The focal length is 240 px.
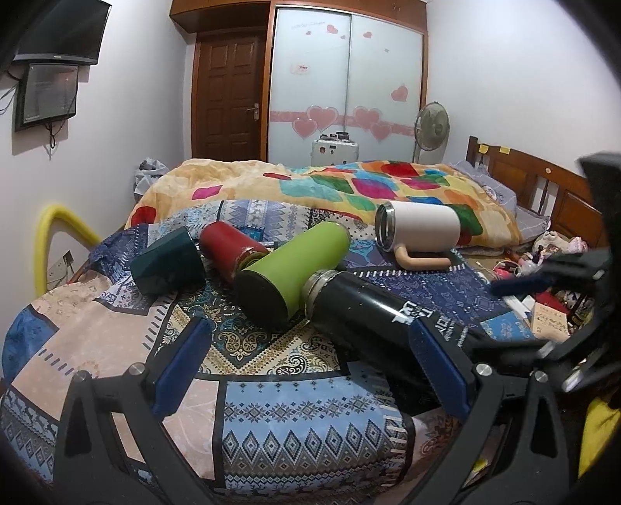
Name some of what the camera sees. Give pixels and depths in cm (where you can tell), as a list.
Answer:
- yellow tube (42, 241)
- dark teal cup (167, 260): 23.9 cm
- patterned quilt (271, 419): 14.2 cm
- red cup (229, 248): 26.4 cm
- green cup (294, 264): 23.2 cm
- tan handle (422, 263): 32.8 cm

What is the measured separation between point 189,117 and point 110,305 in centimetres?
284.4

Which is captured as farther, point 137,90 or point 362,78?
point 362,78

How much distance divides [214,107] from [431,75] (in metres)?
2.378

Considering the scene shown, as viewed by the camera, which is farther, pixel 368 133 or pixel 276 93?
pixel 368 133

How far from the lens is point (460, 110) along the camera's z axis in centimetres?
142.6

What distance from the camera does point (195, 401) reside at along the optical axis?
0.145 m

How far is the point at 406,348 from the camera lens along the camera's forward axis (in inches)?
5.81

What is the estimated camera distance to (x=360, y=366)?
0.189 m

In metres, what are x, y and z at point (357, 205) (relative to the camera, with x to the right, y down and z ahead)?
(0.137, -0.132, 0.692)

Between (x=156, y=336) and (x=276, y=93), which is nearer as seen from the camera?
(x=156, y=336)

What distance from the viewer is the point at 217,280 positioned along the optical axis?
0.960 ft

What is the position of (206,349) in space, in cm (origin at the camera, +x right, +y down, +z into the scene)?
(-5.1, 4.8, 10.0)

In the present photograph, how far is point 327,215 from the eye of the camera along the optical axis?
61.6 cm

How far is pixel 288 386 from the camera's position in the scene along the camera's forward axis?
0.555 feet

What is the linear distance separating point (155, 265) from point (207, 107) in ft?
9.151

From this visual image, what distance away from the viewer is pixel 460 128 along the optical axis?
1485mm

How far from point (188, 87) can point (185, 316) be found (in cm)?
297.3
